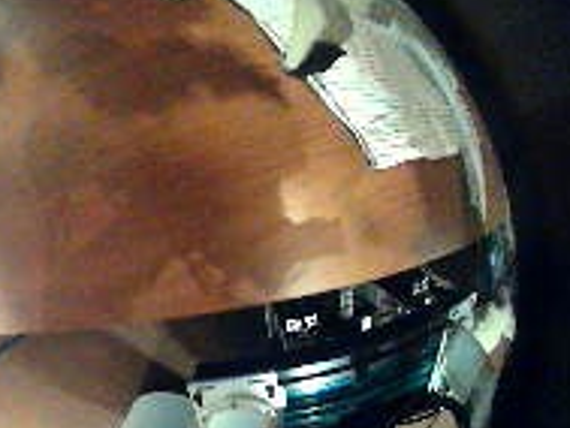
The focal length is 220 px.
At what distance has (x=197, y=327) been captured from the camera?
3.090 feet

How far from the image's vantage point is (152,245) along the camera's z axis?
0.191 meters

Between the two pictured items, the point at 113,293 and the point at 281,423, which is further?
the point at 281,423

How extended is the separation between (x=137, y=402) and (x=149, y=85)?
4.244 ft

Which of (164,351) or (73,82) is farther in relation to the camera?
(164,351)

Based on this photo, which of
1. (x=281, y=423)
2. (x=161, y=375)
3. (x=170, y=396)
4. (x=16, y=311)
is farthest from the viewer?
(x=161, y=375)

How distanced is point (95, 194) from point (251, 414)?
347 millimetres

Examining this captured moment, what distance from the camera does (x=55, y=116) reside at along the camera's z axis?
0.522 feet

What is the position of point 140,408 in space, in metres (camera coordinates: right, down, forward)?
(-0.528, 0.915, 0.672)

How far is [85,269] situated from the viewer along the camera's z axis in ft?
0.554

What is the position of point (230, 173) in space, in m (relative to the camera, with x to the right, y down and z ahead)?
(-0.045, -0.036, 0.210)

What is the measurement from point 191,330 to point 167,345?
6.39 inches

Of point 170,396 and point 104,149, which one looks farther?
point 170,396

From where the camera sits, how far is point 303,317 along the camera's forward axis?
0.350 metres

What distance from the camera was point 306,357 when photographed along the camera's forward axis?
319 mm

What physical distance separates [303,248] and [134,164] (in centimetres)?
17.4

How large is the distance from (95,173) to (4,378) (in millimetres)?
2409

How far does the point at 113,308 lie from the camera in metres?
0.179

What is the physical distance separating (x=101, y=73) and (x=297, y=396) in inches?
18.68

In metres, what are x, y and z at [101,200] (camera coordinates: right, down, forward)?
(-0.168, -0.024, 0.175)

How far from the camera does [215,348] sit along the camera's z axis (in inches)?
38.32

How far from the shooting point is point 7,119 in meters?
0.135

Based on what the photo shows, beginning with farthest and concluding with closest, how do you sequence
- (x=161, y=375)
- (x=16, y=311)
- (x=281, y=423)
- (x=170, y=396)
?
(x=161, y=375), (x=170, y=396), (x=281, y=423), (x=16, y=311)
